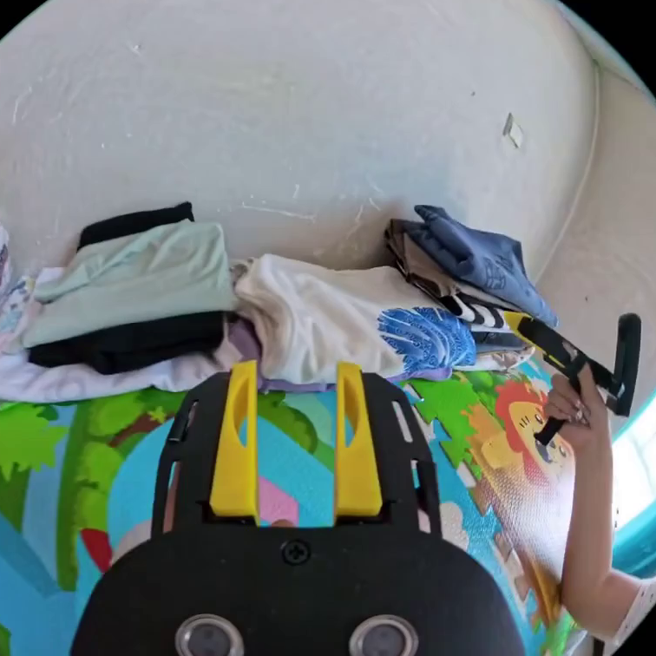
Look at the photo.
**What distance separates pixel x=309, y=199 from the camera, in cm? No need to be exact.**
roughly 61 cm

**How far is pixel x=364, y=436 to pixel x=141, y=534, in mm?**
roughly 258 mm

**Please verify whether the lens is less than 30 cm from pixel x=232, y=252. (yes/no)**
no

